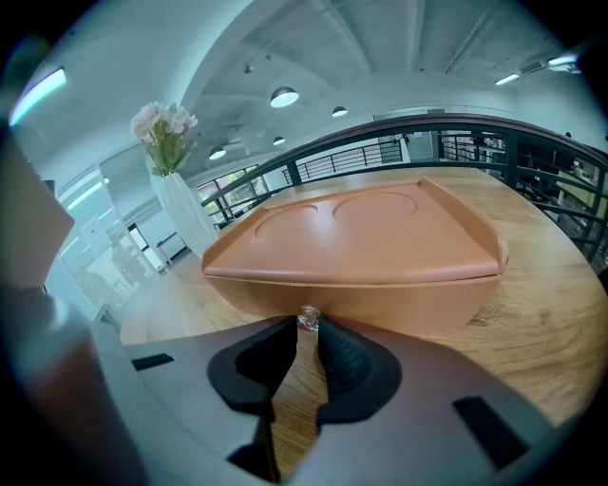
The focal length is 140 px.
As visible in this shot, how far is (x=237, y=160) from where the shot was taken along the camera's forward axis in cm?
447.3

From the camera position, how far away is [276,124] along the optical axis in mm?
4292

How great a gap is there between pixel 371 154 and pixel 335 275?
5993 millimetres

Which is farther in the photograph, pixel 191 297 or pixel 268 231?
pixel 191 297

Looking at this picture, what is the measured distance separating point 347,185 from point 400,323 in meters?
0.53

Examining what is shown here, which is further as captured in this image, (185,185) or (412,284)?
(185,185)

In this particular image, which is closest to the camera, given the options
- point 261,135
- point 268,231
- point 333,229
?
point 333,229

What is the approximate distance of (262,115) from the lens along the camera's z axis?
3.64m

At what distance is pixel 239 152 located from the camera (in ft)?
14.36

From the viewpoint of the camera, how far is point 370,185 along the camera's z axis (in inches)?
17.23

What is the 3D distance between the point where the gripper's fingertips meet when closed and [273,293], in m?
0.03

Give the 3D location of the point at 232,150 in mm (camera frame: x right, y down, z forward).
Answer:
(-2571, -3320, 4122)

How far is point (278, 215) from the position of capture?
196 mm

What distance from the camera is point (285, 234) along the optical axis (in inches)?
5.56

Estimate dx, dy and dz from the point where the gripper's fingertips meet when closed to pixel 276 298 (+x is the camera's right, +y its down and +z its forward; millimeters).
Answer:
(-20, -5, 18)

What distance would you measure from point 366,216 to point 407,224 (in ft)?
0.12

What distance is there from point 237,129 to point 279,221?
585.8cm

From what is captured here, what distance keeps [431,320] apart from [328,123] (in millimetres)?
6186

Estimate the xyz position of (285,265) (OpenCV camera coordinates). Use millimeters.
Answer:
(-15, 14, 102)

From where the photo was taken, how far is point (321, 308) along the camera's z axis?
0.11 m

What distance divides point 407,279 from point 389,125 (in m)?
0.80

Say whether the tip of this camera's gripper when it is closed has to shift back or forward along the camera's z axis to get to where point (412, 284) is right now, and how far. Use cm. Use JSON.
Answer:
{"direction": "back", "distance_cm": 4.5}

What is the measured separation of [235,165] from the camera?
14.816 feet

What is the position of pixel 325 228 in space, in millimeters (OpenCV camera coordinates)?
(17, -16, 128)

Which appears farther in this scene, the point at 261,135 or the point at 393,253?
the point at 261,135

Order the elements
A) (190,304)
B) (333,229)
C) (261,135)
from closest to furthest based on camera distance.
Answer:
(333,229) < (190,304) < (261,135)

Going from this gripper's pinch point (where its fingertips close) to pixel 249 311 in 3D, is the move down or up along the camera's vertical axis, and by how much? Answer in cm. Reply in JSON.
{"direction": "down", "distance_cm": 2.9}
